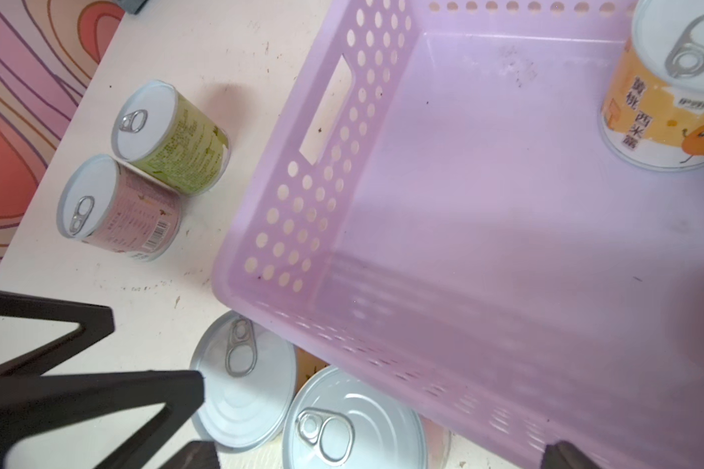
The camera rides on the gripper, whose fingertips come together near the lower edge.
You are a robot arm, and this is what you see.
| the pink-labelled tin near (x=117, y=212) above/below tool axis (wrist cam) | 1 millimetre up |
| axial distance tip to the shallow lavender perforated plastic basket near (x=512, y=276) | 128 millimetres |
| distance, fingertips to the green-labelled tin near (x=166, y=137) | 305 millimetres |
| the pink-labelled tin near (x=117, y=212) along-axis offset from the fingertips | 213 millimetres |
